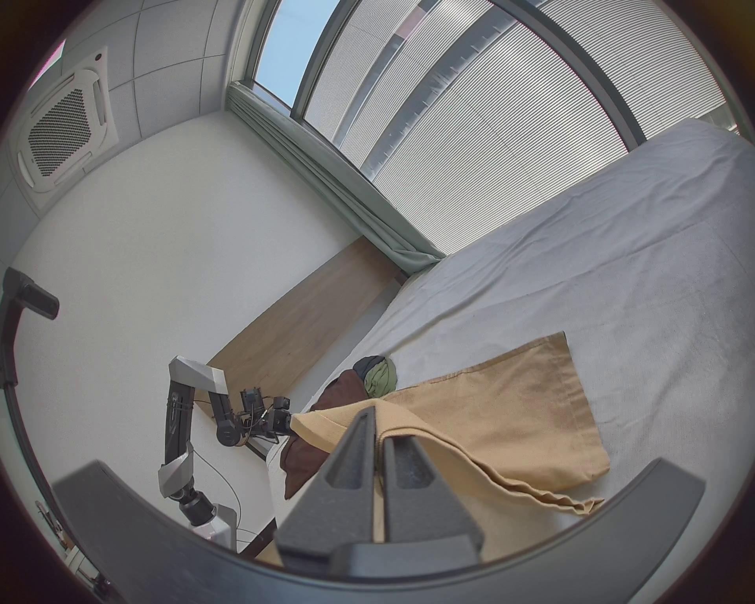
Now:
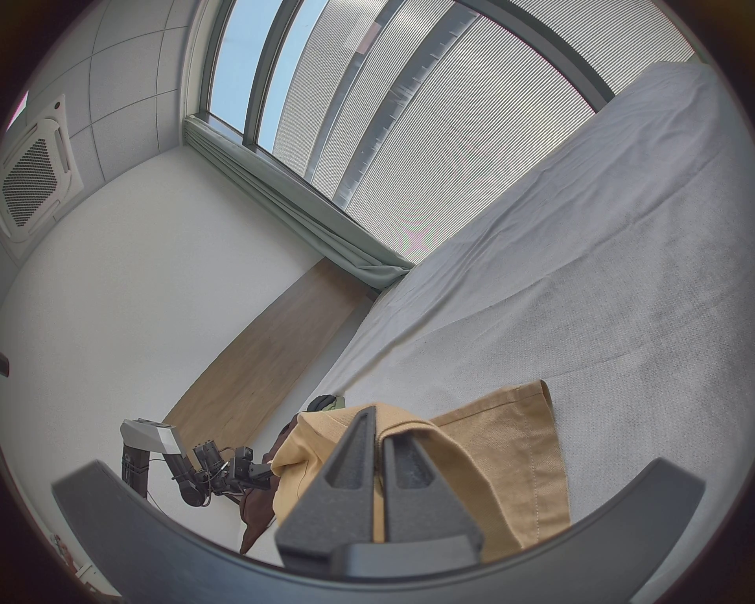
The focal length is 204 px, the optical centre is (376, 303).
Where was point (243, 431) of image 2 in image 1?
[277, 387]
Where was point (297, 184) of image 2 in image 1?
[343, 162]
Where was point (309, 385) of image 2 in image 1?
[343, 351]
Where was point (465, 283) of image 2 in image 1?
[504, 276]
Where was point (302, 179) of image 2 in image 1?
[345, 158]
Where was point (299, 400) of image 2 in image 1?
[335, 362]
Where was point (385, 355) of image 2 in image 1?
[432, 326]
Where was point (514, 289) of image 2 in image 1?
[544, 285]
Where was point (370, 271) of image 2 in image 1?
[404, 255]
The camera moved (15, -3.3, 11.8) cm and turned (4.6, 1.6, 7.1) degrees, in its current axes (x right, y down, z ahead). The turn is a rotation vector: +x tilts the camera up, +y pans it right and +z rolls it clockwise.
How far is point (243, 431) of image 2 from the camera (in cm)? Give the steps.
Match in image 1: (277, 387)
Lens distortion: too large to triangulate
Estimated depth ≈ 72.7 cm
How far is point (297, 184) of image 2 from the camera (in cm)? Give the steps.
Match in image 1: (343, 162)
Lens distortion: too large to triangulate
Estimated depth ≈ 108.3 cm
